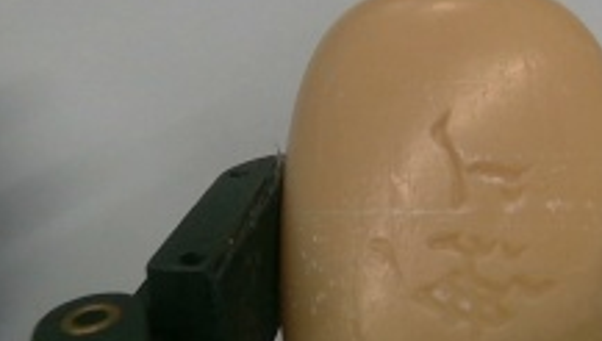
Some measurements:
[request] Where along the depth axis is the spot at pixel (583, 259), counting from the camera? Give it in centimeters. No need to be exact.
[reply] The spot at pixel (583, 259) lies at roughly 7cm from the camera.
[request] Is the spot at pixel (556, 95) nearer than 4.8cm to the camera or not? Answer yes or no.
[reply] no
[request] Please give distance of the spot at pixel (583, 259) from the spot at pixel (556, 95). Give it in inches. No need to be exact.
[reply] The real-world distance between the spot at pixel (583, 259) and the spot at pixel (556, 95) is approximately 1in.
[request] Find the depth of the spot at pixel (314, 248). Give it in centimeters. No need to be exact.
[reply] The spot at pixel (314, 248) is at a depth of 8cm.
